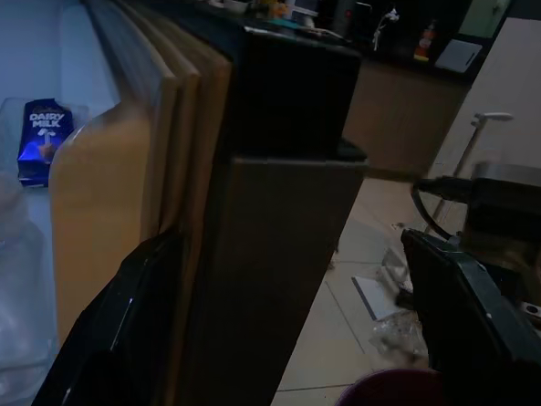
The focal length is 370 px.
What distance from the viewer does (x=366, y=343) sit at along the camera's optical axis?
42.83 inches

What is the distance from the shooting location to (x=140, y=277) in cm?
7.8

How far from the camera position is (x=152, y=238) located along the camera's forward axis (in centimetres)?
9.6

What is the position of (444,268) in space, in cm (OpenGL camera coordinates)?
(4.0, -1.5, -8.5)

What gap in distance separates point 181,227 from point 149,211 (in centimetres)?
1.0

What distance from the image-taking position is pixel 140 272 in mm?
80

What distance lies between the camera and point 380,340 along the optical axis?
1090 millimetres

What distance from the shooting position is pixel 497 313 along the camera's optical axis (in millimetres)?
71

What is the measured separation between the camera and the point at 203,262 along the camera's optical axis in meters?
0.108

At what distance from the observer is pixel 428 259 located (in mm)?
92

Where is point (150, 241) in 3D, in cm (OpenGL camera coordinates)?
(-3.0, -1.0, -9.4)

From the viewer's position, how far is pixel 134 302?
0.072 m

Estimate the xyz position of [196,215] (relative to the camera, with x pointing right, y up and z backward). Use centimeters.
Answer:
(-2.1, -0.4, -10.5)
